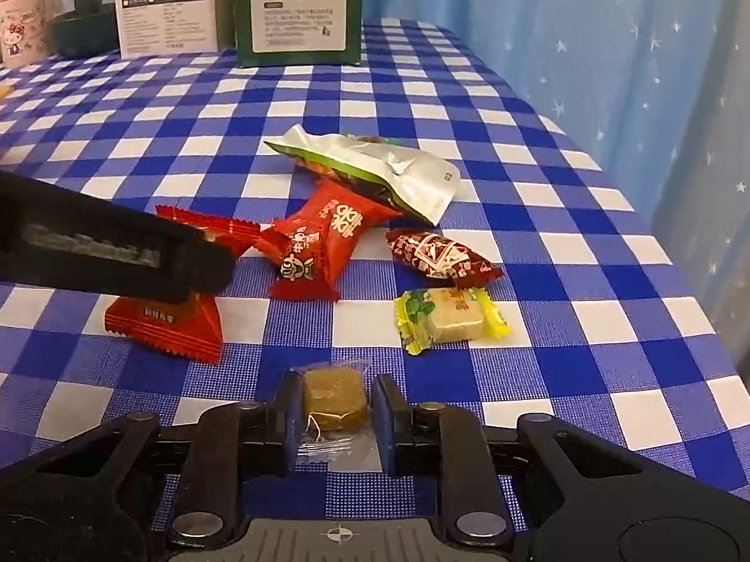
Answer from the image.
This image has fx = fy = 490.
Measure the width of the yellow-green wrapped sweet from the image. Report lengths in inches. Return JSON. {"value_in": 0.9}
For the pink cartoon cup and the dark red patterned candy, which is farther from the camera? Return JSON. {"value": "pink cartoon cup"}
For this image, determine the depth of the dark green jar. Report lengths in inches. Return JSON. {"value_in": 21.1}
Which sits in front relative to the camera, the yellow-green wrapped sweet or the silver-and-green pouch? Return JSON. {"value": "yellow-green wrapped sweet"}
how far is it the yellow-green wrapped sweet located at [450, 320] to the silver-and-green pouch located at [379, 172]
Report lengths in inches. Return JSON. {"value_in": 4.2}
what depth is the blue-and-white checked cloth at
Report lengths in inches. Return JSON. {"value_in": 14.8}
